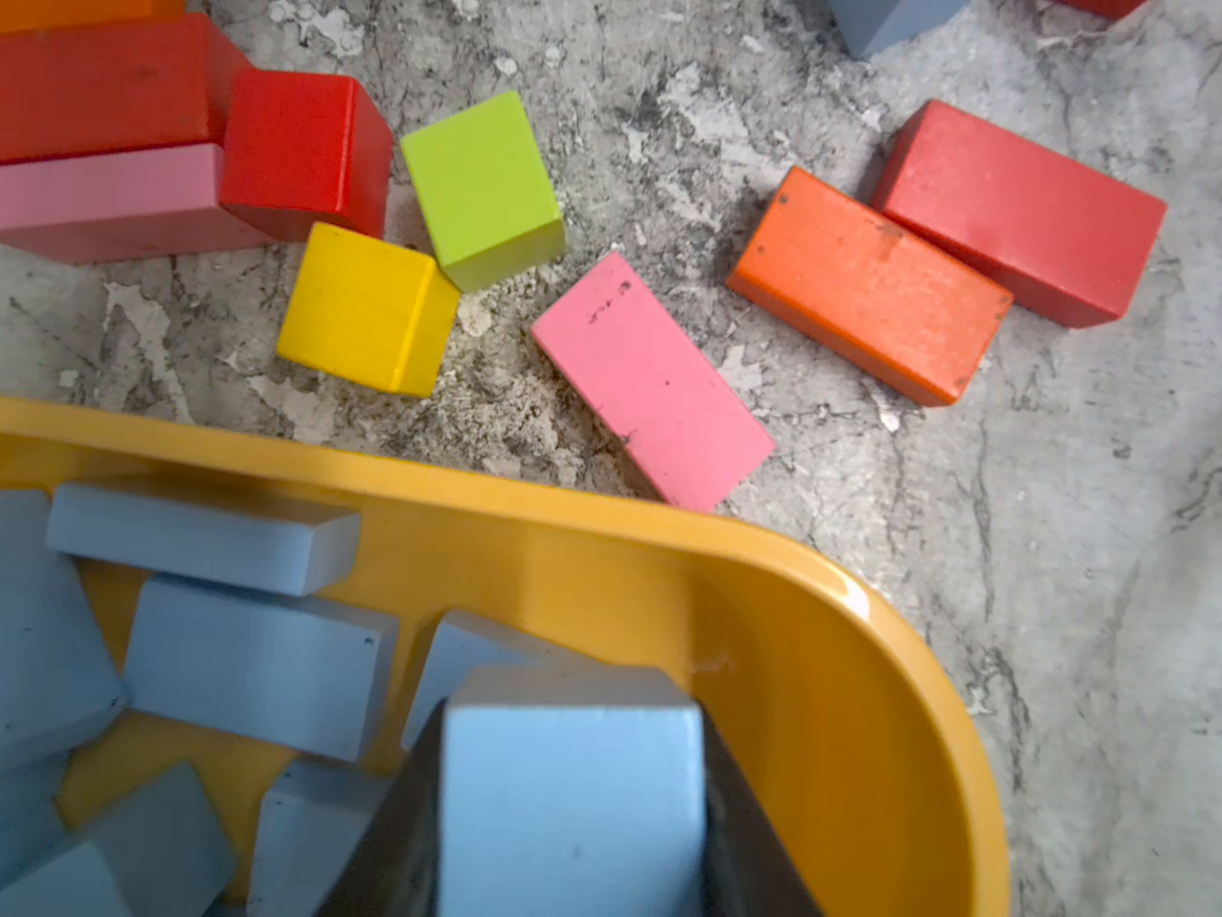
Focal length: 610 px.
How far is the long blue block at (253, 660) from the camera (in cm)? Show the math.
True span ≈ 6.0 cm
Edge pixels: (133, 631), (385, 692)
Span in the image = sqrt((385 - 133)^2 + (692 - 631)^2) = 259 px
Depth = focal length * true span / span in the image = 610 * 6.0 / 259 = 14.1 cm
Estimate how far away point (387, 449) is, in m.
0.161
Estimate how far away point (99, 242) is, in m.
0.151
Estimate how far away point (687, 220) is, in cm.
16.1
